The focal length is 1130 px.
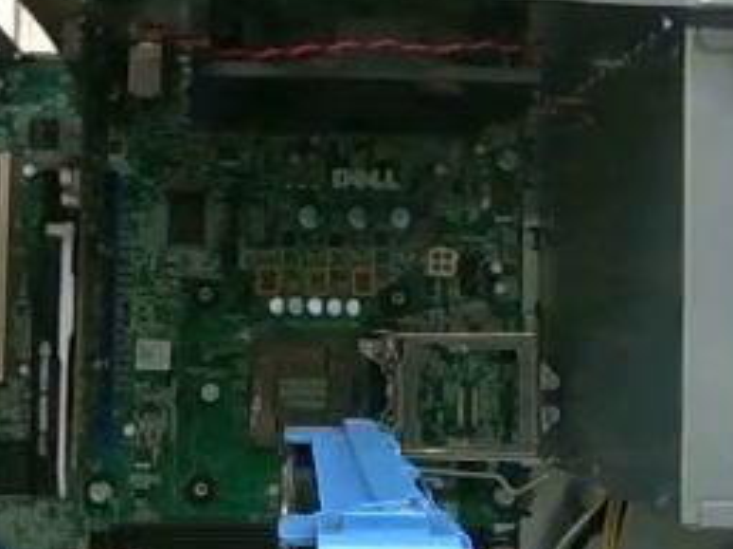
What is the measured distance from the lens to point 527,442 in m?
0.42

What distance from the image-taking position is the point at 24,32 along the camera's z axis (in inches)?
16.38

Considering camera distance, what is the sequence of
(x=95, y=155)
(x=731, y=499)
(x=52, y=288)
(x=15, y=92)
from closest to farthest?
(x=731, y=499)
(x=52, y=288)
(x=95, y=155)
(x=15, y=92)

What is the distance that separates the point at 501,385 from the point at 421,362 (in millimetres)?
32

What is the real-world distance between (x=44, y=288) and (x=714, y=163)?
8.14 inches

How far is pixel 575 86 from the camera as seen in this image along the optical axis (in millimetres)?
394

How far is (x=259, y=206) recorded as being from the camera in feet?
1.43

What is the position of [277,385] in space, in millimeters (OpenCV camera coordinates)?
(-35, 43, 434)

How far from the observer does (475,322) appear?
44.3 cm

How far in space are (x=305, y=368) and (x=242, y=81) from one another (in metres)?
0.16

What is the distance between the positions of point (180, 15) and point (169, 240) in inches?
5.22

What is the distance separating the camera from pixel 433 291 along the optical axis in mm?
442

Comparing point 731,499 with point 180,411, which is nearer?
point 731,499

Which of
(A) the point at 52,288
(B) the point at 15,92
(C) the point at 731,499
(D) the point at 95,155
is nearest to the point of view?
(C) the point at 731,499

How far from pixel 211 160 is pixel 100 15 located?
103 millimetres

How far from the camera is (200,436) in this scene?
43.1 cm

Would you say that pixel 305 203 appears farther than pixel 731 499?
Yes

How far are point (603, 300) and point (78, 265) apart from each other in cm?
17.1

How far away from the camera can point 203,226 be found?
43.3 centimetres

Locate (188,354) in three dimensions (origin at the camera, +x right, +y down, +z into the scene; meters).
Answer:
(-0.069, 0.030, 0.432)

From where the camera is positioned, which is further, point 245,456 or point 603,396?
point 245,456

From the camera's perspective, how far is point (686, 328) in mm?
309

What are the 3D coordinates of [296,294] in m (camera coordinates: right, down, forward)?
(-0.027, 0.008, 0.437)
